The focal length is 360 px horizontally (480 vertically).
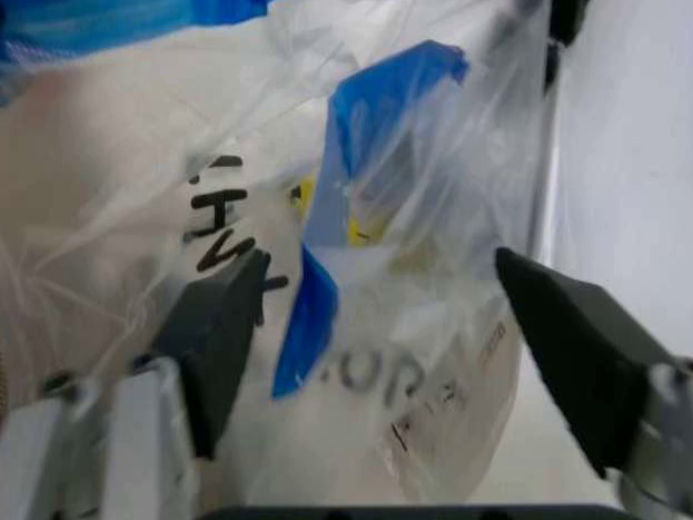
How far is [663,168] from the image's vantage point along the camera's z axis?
0.304m

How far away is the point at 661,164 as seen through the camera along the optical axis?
30.5 centimetres

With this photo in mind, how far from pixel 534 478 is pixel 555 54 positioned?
1.023 feet

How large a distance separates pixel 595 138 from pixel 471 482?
291mm

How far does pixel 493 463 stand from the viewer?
392 mm

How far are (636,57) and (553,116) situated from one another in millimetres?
70

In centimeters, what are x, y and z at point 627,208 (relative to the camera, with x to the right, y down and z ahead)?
(25.0, -3.4, 31.9)

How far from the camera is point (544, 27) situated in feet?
1.067

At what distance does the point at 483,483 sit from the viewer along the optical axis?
0.400 metres

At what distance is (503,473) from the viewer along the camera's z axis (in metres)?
0.388

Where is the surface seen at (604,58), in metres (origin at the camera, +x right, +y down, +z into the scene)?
(0.230, -0.135, 0.321)

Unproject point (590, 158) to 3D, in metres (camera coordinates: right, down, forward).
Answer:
(0.224, -0.070, 0.331)

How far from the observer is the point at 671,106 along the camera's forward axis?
29.9 cm

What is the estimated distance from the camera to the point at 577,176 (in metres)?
0.336

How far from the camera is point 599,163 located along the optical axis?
32.8cm

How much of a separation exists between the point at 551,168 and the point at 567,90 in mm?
57

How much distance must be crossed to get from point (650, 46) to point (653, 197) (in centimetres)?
9.5
